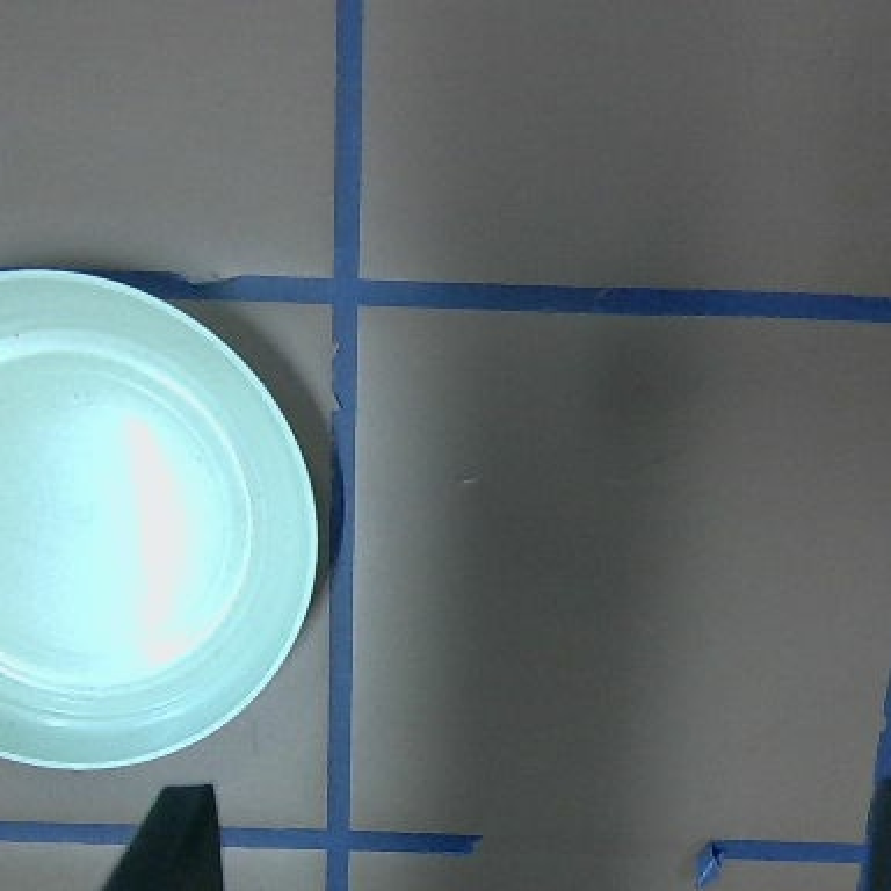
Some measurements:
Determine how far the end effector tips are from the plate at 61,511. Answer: 328 mm
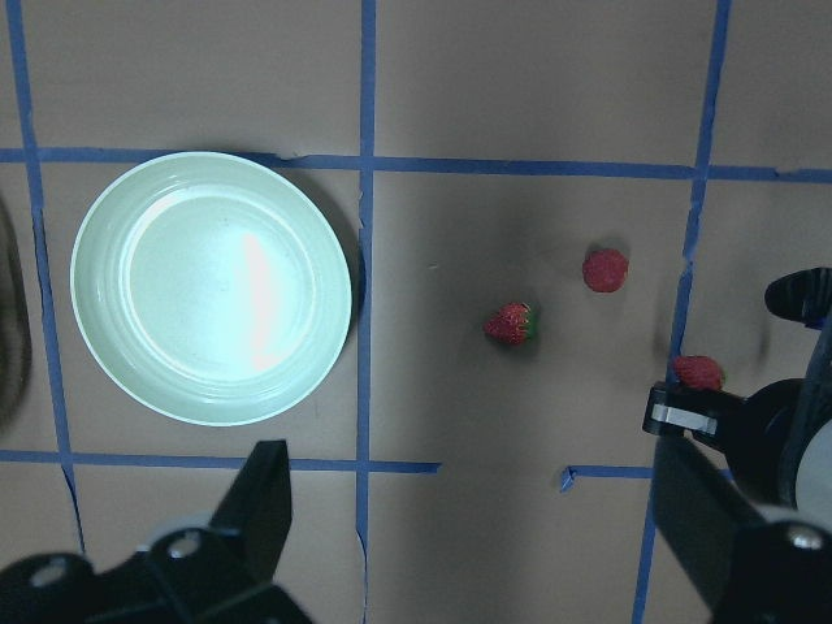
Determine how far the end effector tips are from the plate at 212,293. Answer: 334 mm
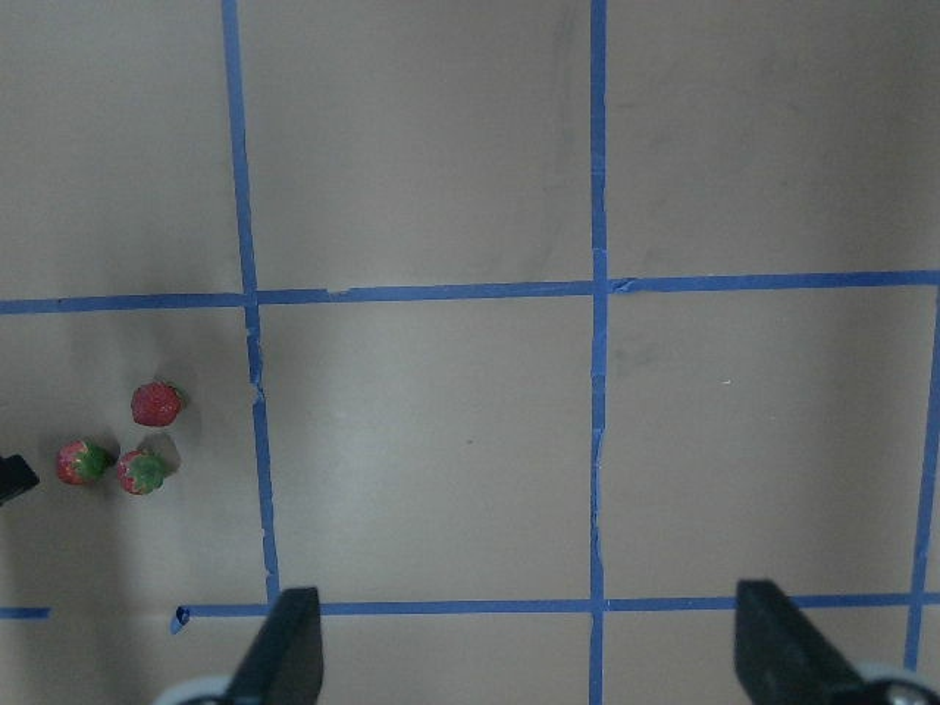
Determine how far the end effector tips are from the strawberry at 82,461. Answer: 423 mm
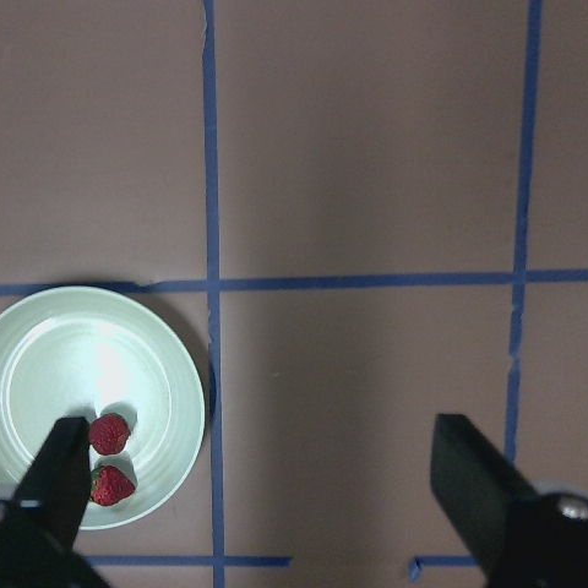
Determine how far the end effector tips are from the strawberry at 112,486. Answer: 328 mm
